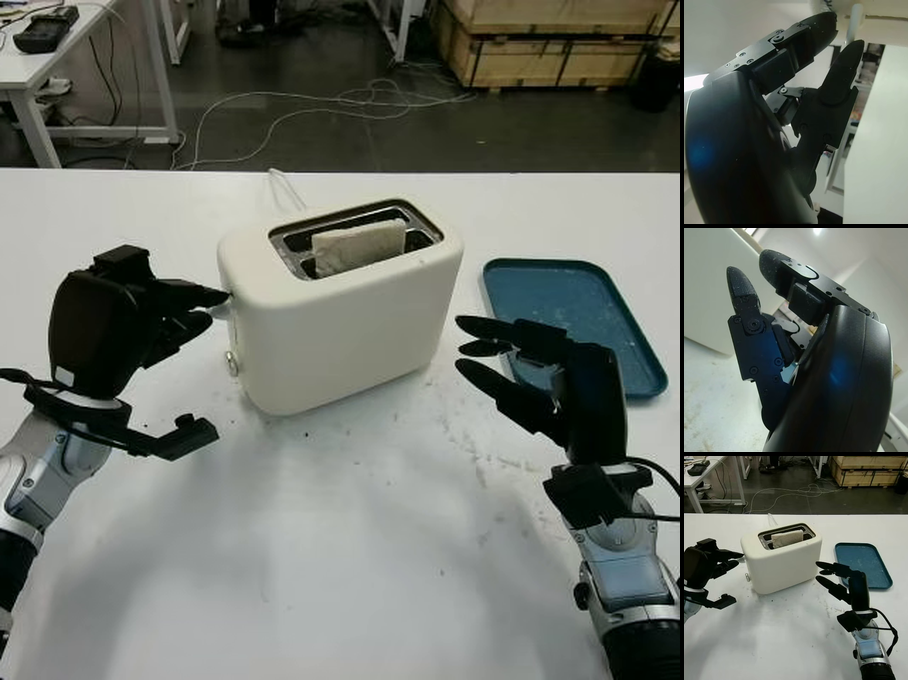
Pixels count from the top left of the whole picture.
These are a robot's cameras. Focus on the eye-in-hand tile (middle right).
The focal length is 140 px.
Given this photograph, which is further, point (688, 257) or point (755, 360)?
point (688, 257)

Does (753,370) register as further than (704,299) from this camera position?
No

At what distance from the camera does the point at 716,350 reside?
9.35 inches

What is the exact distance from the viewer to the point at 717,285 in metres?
0.191

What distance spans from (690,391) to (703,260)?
16.1cm

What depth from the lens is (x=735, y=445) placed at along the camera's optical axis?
0.157 meters

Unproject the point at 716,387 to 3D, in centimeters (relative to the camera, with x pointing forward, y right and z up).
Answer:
(19.5, -11.1, -6.7)

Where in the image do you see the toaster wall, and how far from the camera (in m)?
(690,288), 0.182 m

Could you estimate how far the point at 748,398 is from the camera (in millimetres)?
224

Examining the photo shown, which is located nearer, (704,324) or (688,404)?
(688,404)

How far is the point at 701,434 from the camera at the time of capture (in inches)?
5.56

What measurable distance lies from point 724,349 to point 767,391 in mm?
204

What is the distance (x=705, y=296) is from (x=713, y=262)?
0.046 metres

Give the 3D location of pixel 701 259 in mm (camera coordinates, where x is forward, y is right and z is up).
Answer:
(171, -118, 101)

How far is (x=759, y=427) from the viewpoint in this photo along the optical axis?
0.652ft

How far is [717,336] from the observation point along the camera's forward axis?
0.742ft

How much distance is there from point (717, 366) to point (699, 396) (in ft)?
0.210

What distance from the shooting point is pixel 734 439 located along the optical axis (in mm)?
162
